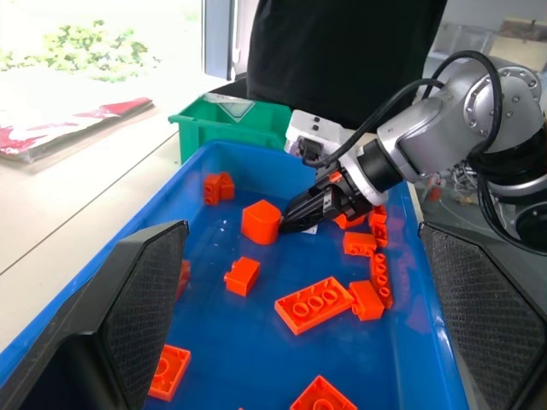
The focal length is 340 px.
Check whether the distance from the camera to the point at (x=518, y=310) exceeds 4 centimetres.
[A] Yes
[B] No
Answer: [A]
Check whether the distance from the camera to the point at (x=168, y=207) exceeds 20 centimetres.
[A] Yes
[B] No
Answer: [A]
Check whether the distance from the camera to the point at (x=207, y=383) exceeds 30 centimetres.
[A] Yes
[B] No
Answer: [B]
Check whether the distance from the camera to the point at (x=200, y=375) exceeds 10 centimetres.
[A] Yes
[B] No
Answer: [A]
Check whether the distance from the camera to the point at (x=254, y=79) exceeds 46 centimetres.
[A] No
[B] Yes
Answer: [B]
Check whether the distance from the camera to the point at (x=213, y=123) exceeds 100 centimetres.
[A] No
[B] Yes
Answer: [A]
